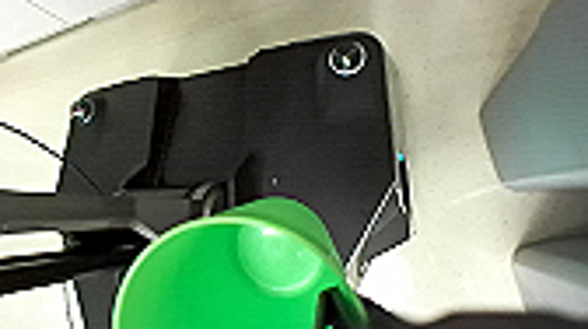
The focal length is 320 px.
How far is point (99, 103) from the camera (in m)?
0.639
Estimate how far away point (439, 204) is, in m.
0.673
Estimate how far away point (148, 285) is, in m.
0.140
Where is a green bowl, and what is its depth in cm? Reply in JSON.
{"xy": [236, 271], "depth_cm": 18.4}
